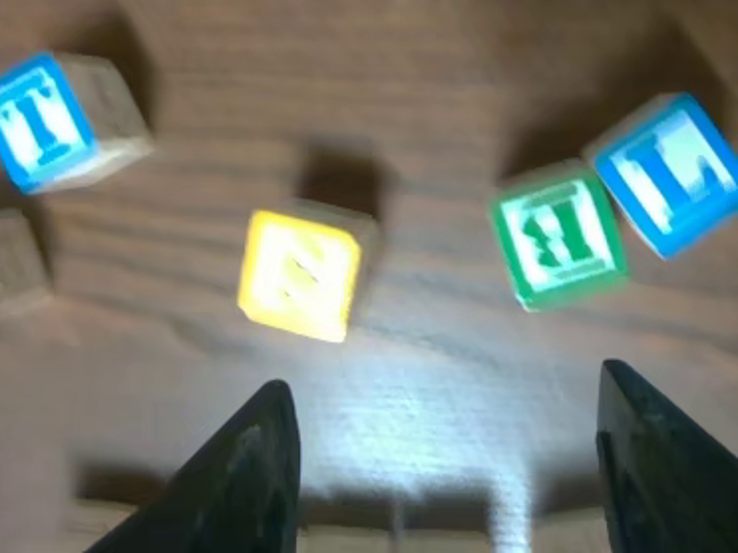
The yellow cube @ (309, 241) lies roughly 9 cm from the fingertips.
